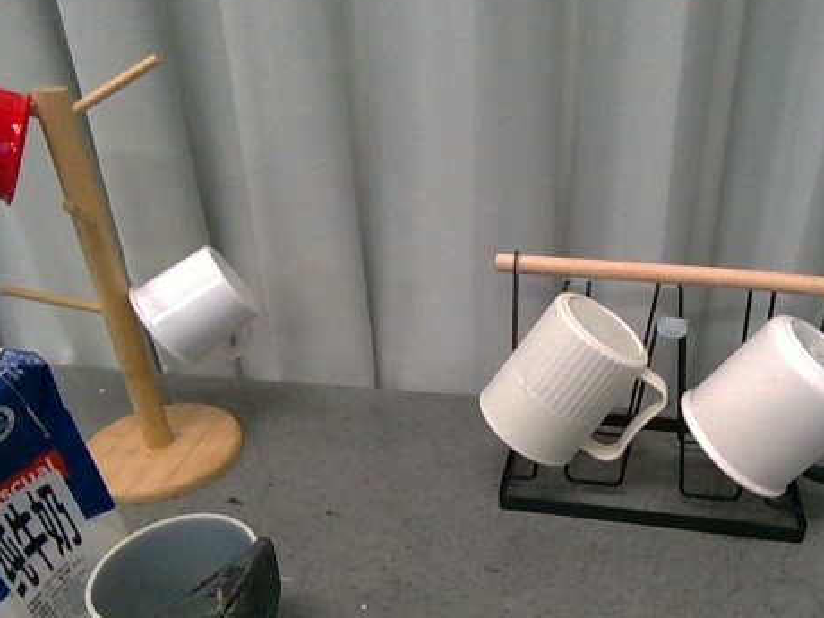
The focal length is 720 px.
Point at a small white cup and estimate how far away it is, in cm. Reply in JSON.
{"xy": [197, 307], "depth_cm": 52.3}
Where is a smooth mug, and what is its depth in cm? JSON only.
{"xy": [787, 398], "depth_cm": 43.2}
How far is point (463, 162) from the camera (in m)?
0.573
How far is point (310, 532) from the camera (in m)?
0.521
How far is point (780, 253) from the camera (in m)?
0.596
